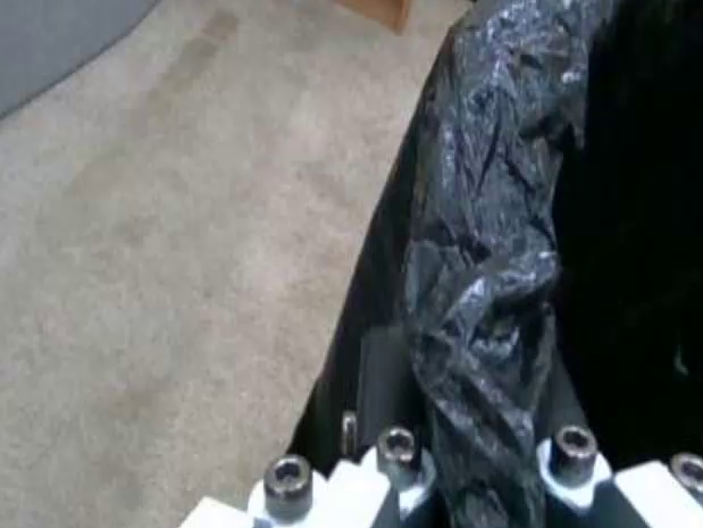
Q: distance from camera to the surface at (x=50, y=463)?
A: 46.6 centimetres
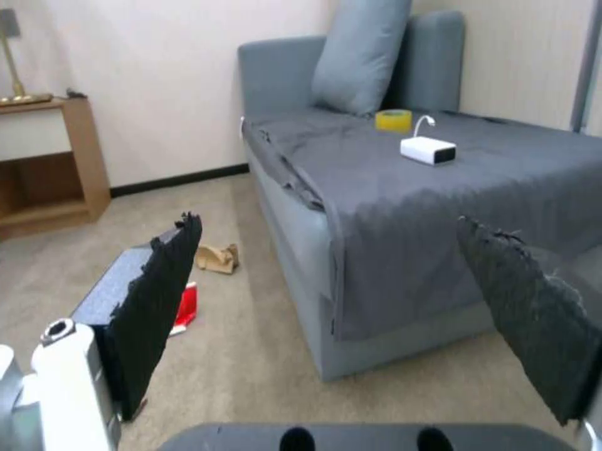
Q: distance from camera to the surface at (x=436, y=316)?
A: 64.9 centimetres
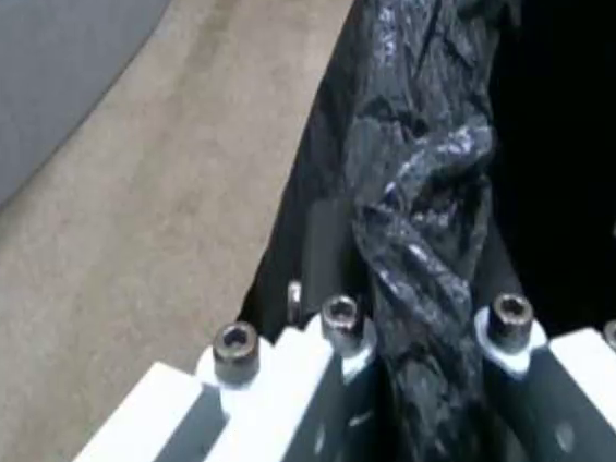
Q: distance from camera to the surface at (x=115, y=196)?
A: 68.9 centimetres
